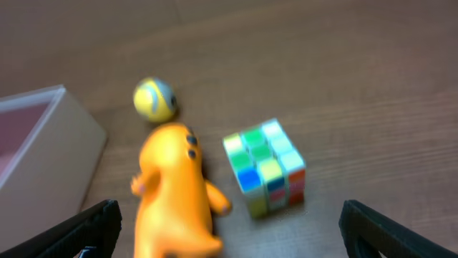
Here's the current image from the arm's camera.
If a printer prints this photo starting from its top edge, which of the coloured puzzle cube at pixel 268,163 or the yellow-green ball at pixel 154,100 gets printed first? Return JSON.
Answer:
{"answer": "the yellow-green ball"}
If the coloured puzzle cube at pixel 268,163 rolls and bumps the yellow-green ball at pixel 154,100, does the yellow-green ball at pixel 154,100 get pushed right or left as the camera sees it? Return JSON.
Answer:
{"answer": "left"}
Would a stick that only spans the distance from the camera to the yellow-green ball at pixel 154,100 be long enough to touch the coloured puzzle cube at pixel 268,163 from the camera? Return JSON.
Answer:
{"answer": "yes"}
Which way would a fan aimed from the yellow-green ball at pixel 154,100 at the coloured puzzle cube at pixel 268,163 push the air, left or right as seen by the camera? Return JSON.
Answer:
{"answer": "right"}
Consider two claims. First: the coloured puzzle cube at pixel 268,163 is farther from the lens than the yellow-green ball at pixel 154,100. Second: the yellow-green ball at pixel 154,100 is farther from the lens than the coloured puzzle cube at pixel 268,163. Which one is correct, the second claim or the first claim? Return JSON.
Answer:
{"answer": "the second claim"}
If you slide a sheet of paper up over the printed photo from its bottom edge, which of the yellow-green ball at pixel 154,100 or the coloured puzzle cube at pixel 268,163 gets hidden first? Return JSON.
Answer:
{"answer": "the coloured puzzle cube"}
